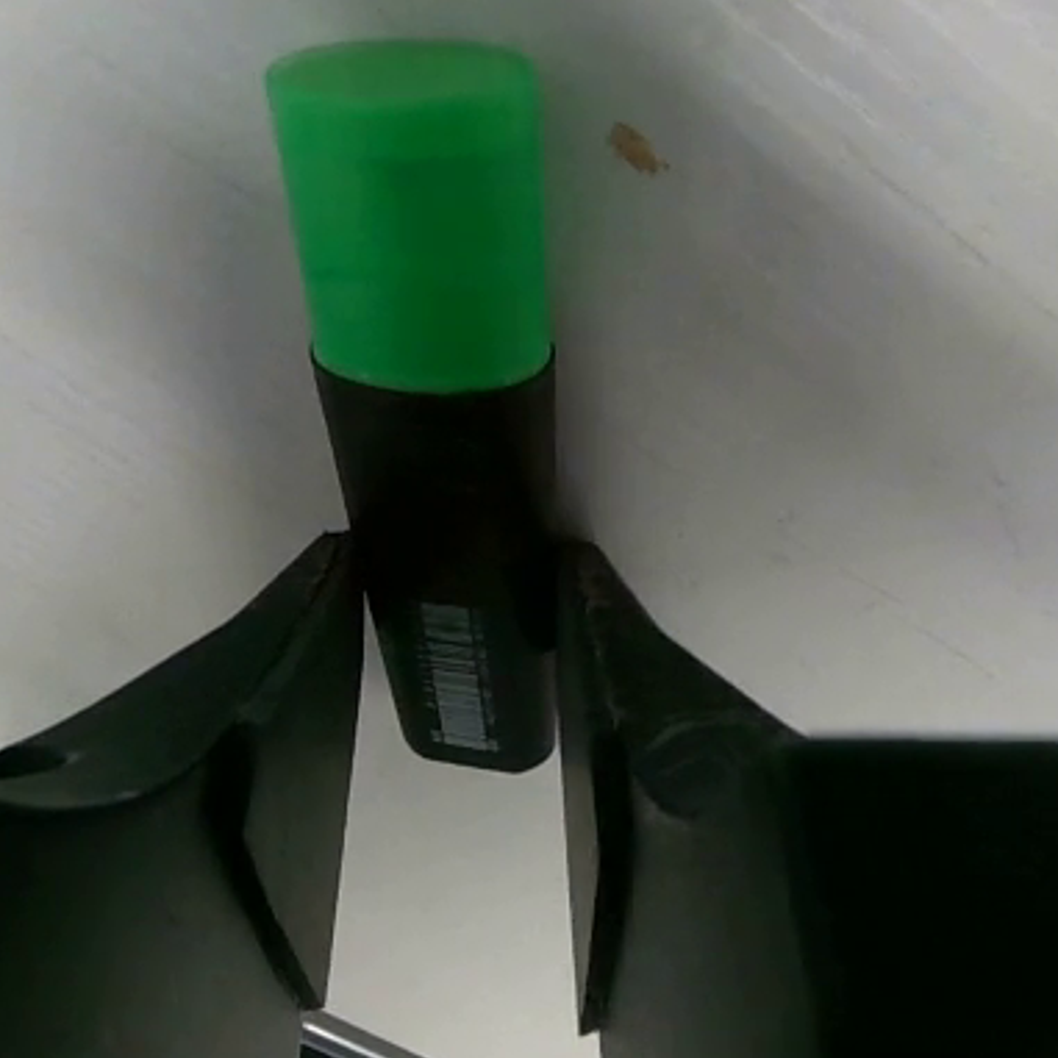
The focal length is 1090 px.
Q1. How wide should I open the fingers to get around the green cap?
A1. About 2.5 centimetres.

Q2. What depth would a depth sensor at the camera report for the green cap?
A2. 9.8 centimetres from the camera.

